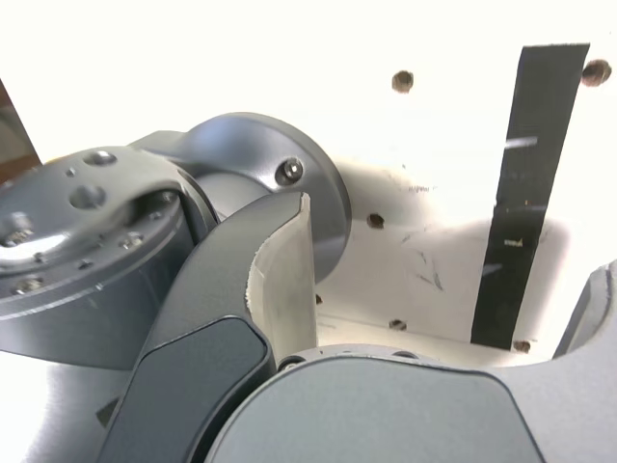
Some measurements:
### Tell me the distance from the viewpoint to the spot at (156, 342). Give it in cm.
Maybe 7.2 cm.

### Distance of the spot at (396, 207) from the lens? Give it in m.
It's about 0.182 m away.

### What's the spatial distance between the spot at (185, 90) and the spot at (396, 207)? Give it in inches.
Roughly 4.7 in.

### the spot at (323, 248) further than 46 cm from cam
no

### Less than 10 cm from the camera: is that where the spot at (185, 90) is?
no

